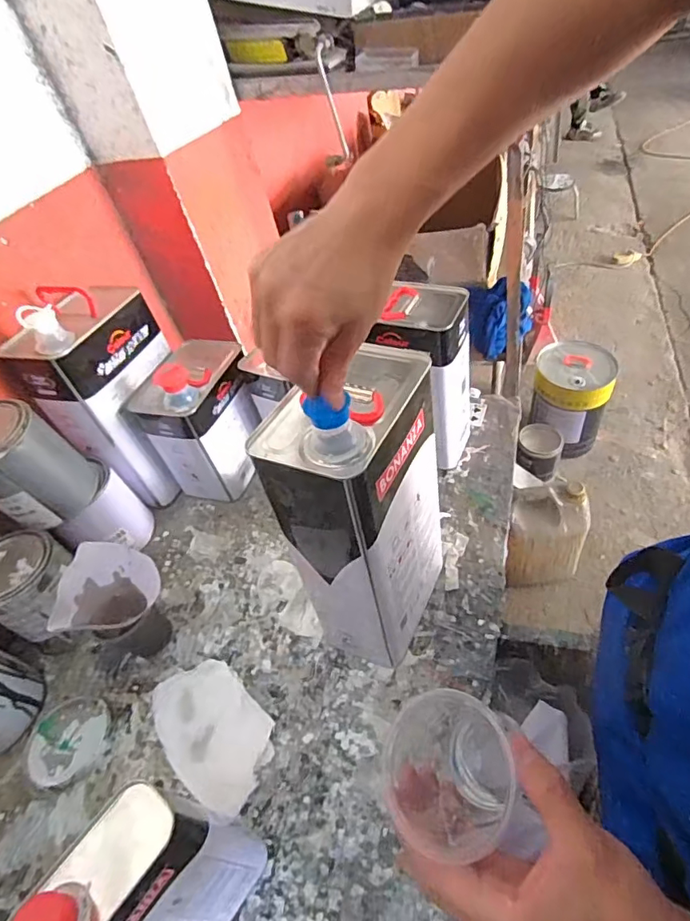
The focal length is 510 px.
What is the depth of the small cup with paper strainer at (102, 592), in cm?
62.7
